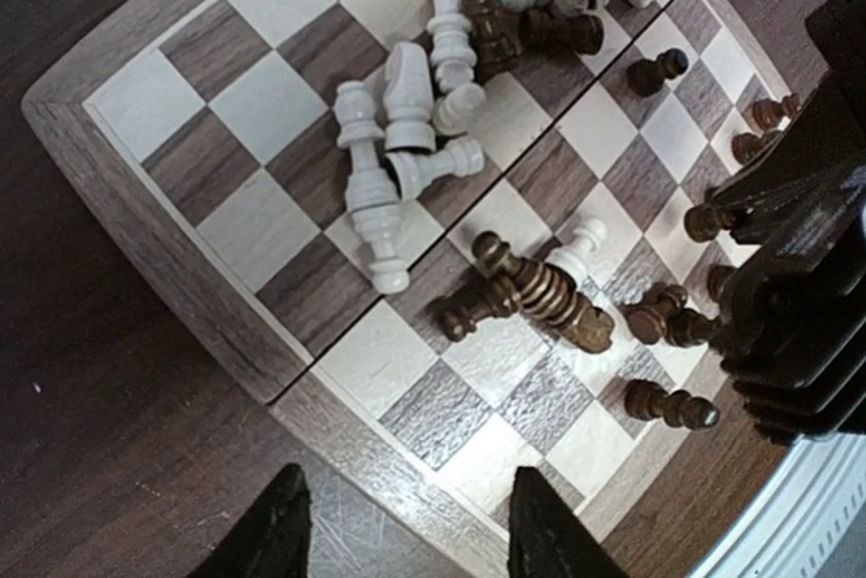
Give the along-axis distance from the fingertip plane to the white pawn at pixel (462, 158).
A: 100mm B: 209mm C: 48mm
A: 100mm
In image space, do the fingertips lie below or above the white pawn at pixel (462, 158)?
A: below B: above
A: below
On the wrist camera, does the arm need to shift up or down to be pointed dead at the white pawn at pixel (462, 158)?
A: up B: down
A: up
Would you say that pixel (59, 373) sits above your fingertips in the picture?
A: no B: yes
B: yes
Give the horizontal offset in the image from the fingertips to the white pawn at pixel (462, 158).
Right 16mm.
